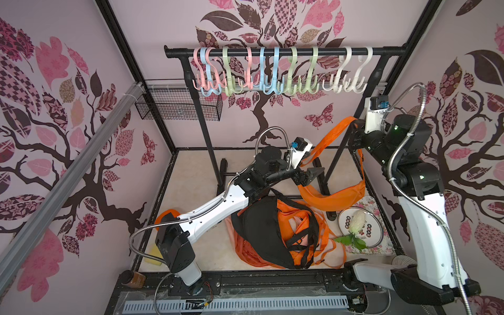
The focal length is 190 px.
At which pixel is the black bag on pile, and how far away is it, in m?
(279, 228), 0.805 m
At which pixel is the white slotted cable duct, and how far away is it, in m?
(330, 302), 0.717 m
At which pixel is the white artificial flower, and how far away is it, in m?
(357, 222), 0.866 m
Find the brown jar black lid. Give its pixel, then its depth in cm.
(128, 278), 67.3 cm
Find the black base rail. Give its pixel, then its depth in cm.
(319, 282), 75.9 cm
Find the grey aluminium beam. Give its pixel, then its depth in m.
(50, 201), 0.497 m
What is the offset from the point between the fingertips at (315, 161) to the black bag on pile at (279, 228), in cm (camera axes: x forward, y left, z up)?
15.6, 10.6, -28.0
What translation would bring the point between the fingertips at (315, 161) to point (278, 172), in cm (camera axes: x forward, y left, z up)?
-7.2, 13.4, -3.4
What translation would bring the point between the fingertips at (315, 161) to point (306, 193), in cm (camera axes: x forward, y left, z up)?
14.7, -0.5, -13.1
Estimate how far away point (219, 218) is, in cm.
48.9
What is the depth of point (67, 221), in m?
0.567
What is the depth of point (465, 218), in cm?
62.2
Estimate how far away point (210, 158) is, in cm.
84.3
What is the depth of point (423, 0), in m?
0.715
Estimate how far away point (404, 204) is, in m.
0.412
